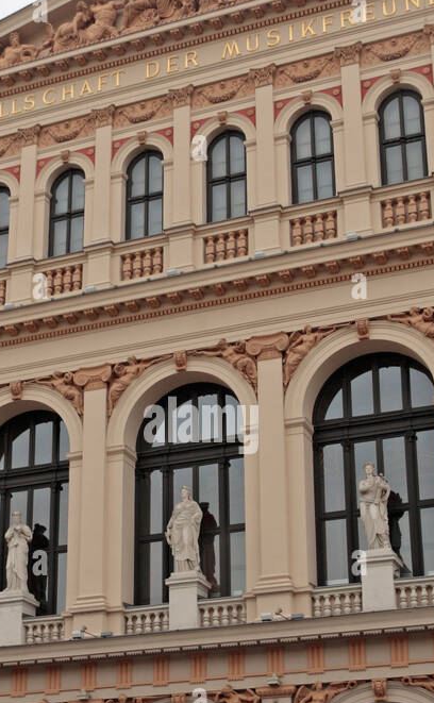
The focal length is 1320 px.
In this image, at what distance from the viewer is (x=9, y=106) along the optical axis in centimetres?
3136

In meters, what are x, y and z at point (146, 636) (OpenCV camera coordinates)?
(-1.32, 5.29, 24.21)

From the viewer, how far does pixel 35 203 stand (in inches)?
1181

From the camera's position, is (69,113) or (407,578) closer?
(407,578)

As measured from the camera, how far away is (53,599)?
26929 mm

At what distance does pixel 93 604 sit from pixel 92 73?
1235cm

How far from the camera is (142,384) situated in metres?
27.0

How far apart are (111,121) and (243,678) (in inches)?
514

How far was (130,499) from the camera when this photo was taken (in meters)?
26.6

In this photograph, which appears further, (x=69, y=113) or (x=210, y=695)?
(x=69, y=113)

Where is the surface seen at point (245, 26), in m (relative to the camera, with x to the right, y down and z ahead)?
(0.60, -6.93, 29.08)

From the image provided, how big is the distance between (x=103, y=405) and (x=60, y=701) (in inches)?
238

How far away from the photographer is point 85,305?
27.7 metres

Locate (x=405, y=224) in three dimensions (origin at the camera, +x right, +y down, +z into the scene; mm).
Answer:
(3628, -2415, 25791)

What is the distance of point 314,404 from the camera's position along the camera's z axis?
85.2 ft

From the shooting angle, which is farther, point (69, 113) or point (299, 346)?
point (69, 113)

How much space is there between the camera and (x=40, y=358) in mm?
28222

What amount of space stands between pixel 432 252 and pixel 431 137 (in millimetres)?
2705

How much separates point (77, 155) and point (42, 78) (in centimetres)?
228

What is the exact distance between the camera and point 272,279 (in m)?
26.3

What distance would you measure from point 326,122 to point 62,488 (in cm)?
943
